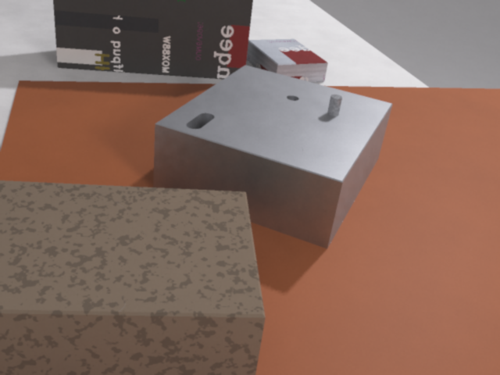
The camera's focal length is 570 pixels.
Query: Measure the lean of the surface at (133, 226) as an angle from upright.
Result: ~90°
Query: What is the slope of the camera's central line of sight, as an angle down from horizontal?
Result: ~31°
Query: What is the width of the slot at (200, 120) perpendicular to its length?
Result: ~0.8 cm
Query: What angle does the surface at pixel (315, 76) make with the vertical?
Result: ~0°
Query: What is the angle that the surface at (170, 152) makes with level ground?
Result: ~90°
